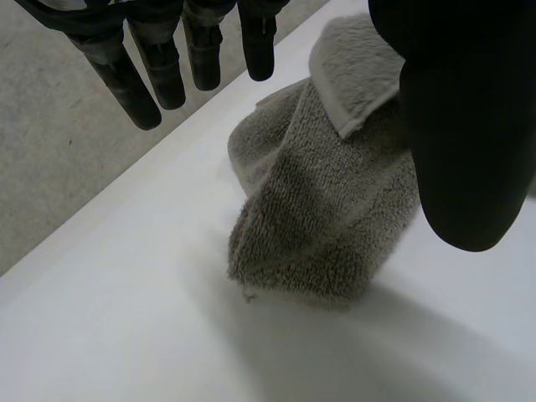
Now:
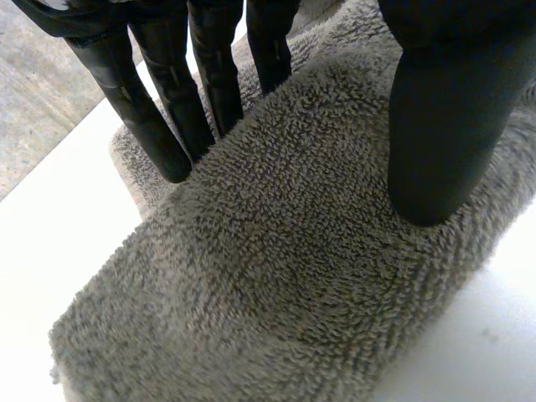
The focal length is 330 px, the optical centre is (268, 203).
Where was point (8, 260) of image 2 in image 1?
[145, 201]
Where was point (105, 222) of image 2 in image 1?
[219, 181]
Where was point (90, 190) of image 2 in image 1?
[206, 159]
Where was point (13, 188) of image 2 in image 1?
[142, 155]
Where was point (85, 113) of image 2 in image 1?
[199, 105]
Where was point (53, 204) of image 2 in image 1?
[176, 167]
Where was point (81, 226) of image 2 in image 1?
[200, 182]
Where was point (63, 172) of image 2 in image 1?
[182, 146]
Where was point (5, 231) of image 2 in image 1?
[140, 183]
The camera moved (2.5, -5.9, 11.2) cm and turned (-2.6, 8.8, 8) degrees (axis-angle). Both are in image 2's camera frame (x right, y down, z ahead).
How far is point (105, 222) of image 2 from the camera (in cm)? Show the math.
Match in image 1: (219, 181)
Lens distortion: small
With the camera's turn undone = (219, 181) rotated by (2.6, -8.8, -8) degrees = (162, 176)
Disparity in x = 162 - 105 = 57 px
Pixels from centre = 162 - 268 = -106 px
Depth = (focal length * move right - pixels from centre * move ahead) / disparity = (330 * 2.5 - (-106) * 11.2) / 57 = (825 - (-1187.2)) / 57 = 2012.2 / 57 = 35.3 cm
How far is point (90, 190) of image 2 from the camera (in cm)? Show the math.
Match in image 1: (206, 159)
Lens distortion: small
With the camera's turn undone = (206, 159) rotated by (2.6, -8.8, -8) degrees = (144, 155)
Disparity in x = 144 - 90 = 54 px
Pixels from centre = 144 - 268 = -124 px
Depth = (focal length * move right - pixels from centre * move ahead) / disparity = (330 * 2.5 - (-124) * 11.2) / 54 = (825 - (-1388.8)) / 54 = 2213.8 / 54 = 41.0 cm
